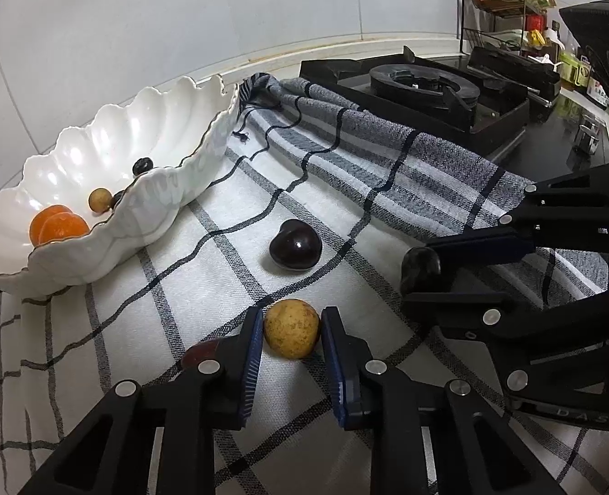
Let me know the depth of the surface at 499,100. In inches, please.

Roughly 8.8in from the viewpoint.

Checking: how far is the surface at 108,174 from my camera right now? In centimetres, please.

It's roughly 24.7cm from the lens.

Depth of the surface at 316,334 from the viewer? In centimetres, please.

That's 11.7cm.

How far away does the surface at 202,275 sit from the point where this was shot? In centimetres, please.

Somewhere near 15.8cm.

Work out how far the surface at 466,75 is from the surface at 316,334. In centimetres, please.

approx 34.5cm

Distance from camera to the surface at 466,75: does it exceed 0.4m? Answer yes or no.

No.

